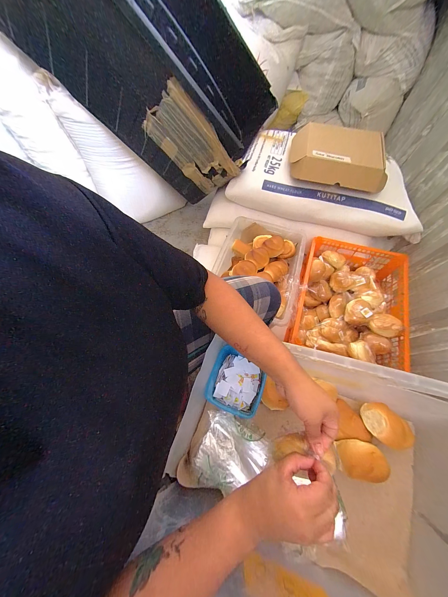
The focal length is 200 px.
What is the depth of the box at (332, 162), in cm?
69.5
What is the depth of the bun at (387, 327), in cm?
59.2
